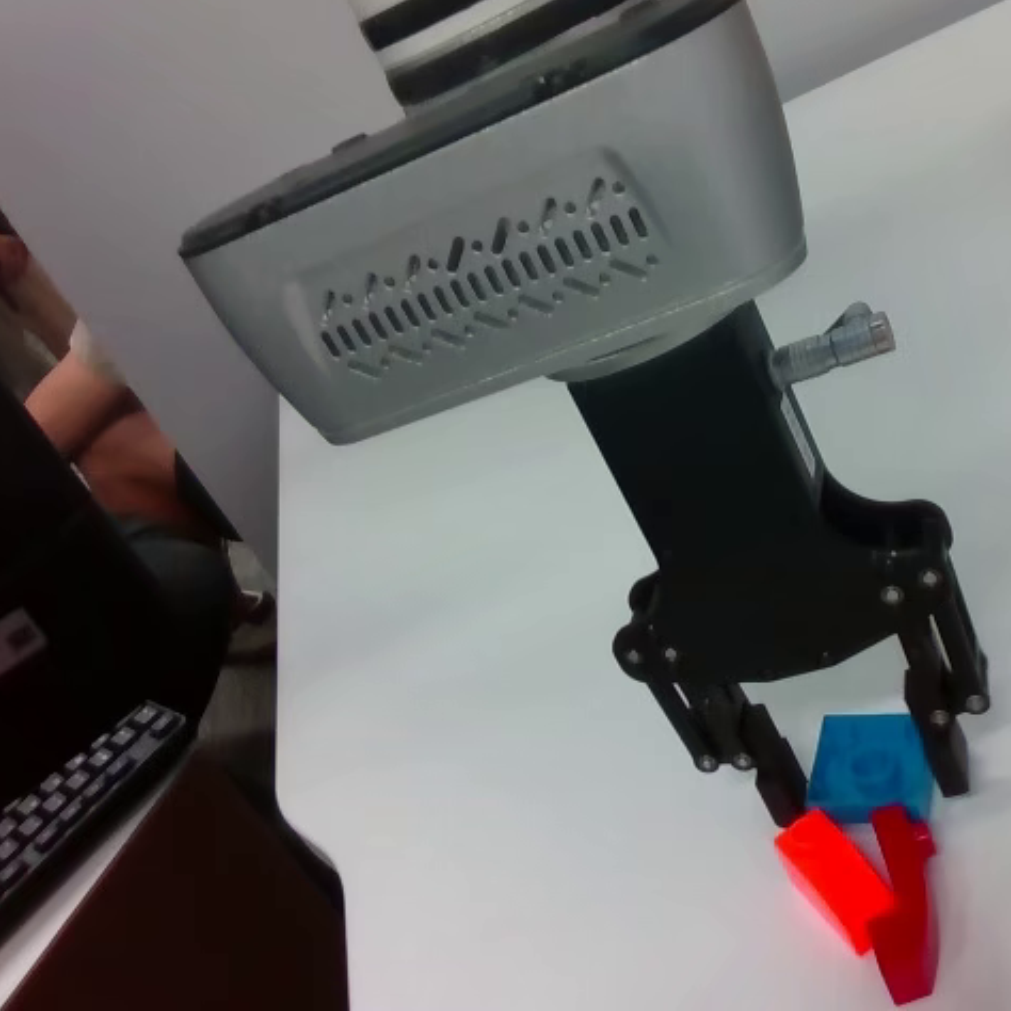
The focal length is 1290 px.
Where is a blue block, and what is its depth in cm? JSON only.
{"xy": [873, 766], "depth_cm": 35.9}
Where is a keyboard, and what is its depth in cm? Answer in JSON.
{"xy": [41, 830], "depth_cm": 78.9}
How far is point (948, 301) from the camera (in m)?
0.53
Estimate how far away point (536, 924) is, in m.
0.37
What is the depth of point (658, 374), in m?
0.27
